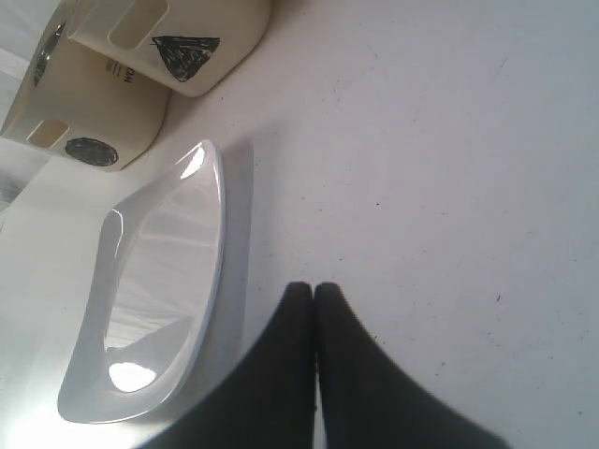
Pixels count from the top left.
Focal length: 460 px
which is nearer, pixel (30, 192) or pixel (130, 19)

Pixel (130, 19).

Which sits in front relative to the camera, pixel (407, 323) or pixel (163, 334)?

Pixel (407, 323).

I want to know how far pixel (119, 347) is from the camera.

41.7 cm.

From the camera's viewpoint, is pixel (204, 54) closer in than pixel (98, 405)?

No.

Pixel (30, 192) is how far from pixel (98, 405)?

69.4 cm.

